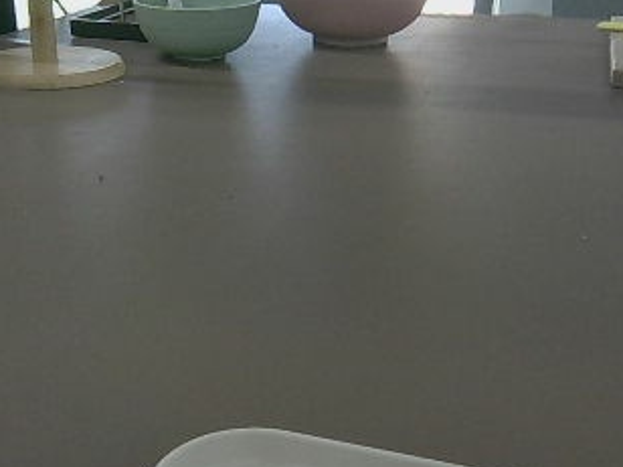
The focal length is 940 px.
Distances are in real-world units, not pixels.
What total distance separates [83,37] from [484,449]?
2.901 feet

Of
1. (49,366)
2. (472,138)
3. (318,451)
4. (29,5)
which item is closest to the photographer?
(318,451)

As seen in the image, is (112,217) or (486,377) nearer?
(486,377)

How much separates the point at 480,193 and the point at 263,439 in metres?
0.323

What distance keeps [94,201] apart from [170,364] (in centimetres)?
21.4

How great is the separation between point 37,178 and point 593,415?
0.396 m

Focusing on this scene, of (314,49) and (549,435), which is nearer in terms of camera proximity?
(549,435)

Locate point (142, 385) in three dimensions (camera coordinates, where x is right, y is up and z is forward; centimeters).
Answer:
(-6.8, -6.1, 37.3)

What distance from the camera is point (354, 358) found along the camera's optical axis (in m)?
0.398

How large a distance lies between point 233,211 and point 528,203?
0.590 ft

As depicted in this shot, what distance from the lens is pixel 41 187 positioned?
59.6 cm

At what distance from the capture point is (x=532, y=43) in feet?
3.544

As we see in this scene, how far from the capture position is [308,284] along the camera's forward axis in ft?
1.530

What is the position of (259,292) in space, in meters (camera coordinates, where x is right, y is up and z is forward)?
(-0.025, -0.029, 0.457)

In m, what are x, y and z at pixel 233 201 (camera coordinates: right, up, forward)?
(-0.048, 0.020, 0.578)

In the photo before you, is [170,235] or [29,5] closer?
[170,235]

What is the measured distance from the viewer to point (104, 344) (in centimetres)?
40.3

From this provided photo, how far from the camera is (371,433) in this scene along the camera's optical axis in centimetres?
34.6

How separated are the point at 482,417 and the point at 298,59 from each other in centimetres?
67.7

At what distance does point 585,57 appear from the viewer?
1.009m

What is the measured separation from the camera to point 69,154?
2.175 feet

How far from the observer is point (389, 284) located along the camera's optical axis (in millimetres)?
468

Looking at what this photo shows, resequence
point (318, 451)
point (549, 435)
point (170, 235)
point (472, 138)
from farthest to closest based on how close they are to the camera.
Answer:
1. point (472, 138)
2. point (170, 235)
3. point (549, 435)
4. point (318, 451)
